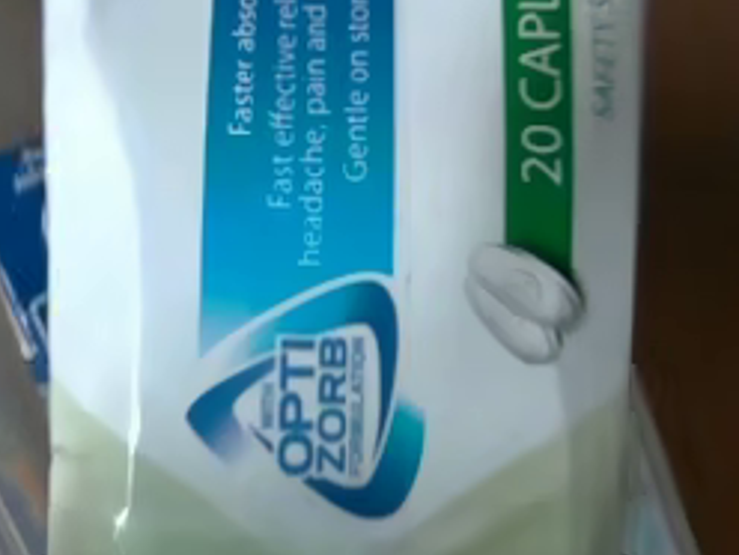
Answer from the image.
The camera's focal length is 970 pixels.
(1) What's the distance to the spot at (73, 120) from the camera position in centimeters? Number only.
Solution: 7.2
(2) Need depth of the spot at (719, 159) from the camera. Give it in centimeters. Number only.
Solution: 29.2
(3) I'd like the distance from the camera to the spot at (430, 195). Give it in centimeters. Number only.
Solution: 7.3
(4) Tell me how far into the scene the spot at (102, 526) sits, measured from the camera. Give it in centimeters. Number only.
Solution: 7.2
